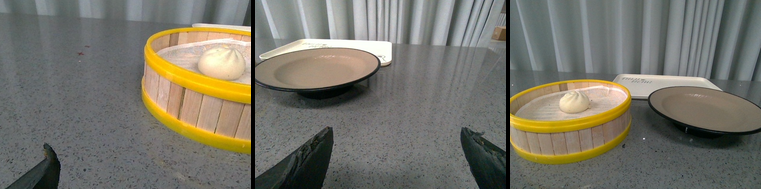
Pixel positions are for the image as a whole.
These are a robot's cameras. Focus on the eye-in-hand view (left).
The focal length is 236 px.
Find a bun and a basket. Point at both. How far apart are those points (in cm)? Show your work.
Bun: at (222, 62), depth ≈ 28.8 cm
Basket: at (229, 115), depth ≈ 20.7 cm
Gap across the image ≈ 6.9 cm
Depth gap = 28.8 - 20.7 = 8.1 cm
Straight-line distance = sqrt(gap across the image^2 + depth gap^2) = sqrt(6.9^2 + 8.1^2) = 10.6 cm
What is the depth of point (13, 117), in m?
0.256
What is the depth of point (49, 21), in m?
0.680
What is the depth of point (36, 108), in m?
0.272
